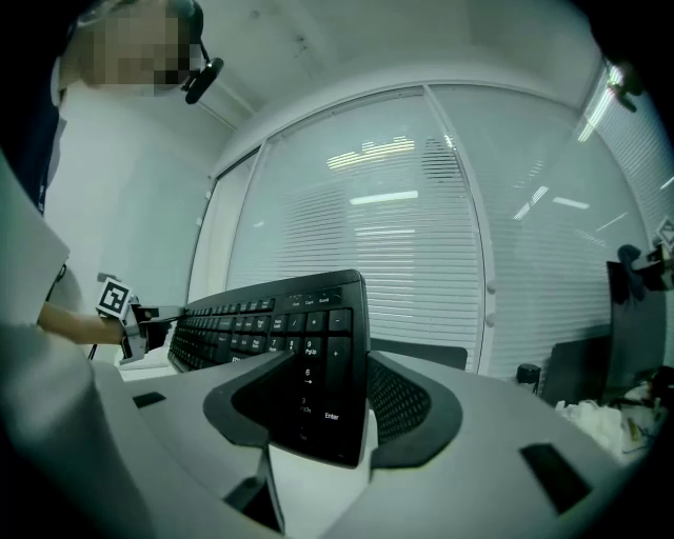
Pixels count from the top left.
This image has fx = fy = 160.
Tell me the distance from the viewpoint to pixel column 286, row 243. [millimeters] 702 millimeters
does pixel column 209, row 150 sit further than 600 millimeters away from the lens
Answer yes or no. yes
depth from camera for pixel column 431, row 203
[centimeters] 45.6 centimeters
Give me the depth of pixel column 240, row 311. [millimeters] 128 millimeters
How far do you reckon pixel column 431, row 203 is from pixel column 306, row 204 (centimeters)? 51.8 centimeters
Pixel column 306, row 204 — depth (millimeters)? 699 millimeters
